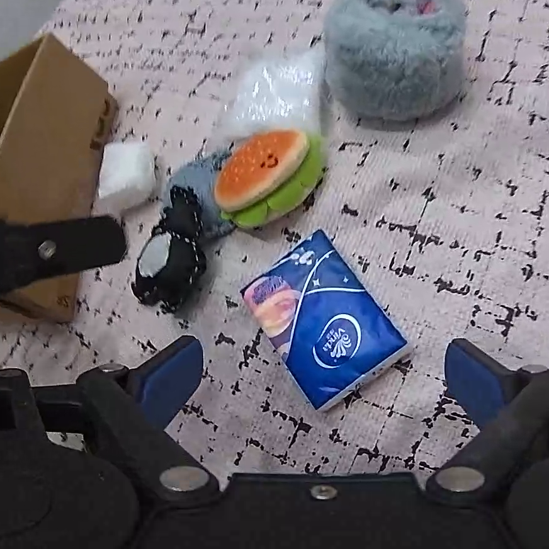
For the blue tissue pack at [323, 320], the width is 4.8 centimeters.
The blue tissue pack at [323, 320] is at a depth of 20.3 centimeters.
